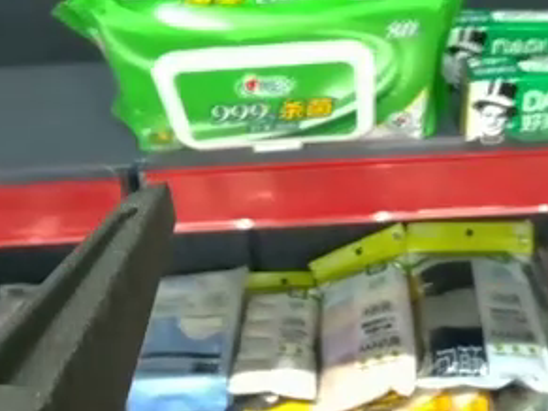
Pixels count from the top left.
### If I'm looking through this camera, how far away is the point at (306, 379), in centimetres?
The depth is 73.1 cm.

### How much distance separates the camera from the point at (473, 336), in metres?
Depth: 0.686 m.

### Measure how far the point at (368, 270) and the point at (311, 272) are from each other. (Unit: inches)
My estimate is 3.4 in.

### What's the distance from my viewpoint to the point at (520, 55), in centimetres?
38.6 cm from the camera.

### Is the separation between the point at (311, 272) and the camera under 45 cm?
Nope

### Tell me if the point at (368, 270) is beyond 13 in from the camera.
Yep

